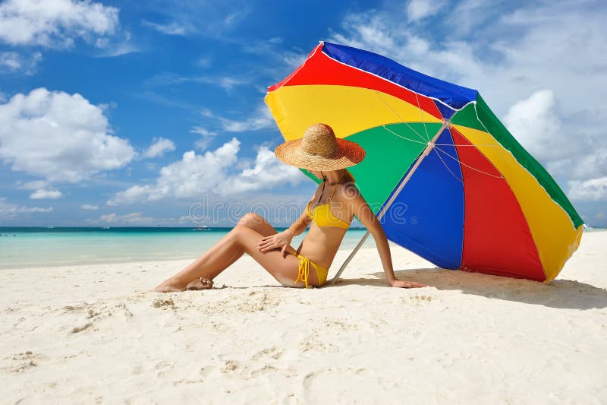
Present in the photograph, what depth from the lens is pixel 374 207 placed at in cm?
495

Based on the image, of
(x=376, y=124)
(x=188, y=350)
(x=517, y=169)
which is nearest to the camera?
(x=188, y=350)

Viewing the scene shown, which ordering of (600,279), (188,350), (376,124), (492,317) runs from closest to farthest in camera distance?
1. (188,350)
2. (492,317)
3. (376,124)
4. (600,279)

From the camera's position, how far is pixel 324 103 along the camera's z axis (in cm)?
416

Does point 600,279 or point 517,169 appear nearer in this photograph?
point 517,169

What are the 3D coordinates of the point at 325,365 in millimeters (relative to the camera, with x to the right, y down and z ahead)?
(113, 856, 1963)

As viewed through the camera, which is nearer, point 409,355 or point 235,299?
point 409,355

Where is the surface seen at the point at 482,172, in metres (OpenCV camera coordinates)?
(1.88, -0.32, 3.93)

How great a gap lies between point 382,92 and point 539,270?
2731 mm

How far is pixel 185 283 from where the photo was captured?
3660 mm

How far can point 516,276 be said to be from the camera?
14.8 ft

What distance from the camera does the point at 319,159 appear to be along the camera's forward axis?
11.7 ft

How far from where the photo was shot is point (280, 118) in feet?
15.1

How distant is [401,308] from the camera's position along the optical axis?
307cm

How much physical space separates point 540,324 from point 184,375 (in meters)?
2.57

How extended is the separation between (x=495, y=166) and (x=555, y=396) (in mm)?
2496

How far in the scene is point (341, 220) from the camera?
364 cm

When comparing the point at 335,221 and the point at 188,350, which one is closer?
the point at 188,350

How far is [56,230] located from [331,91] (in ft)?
188

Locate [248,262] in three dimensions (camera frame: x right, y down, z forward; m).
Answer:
(-1.27, 1.38, 8.62)

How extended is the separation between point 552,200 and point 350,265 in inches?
170

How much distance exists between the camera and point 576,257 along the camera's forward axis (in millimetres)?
7539

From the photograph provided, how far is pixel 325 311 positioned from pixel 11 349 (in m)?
2.00
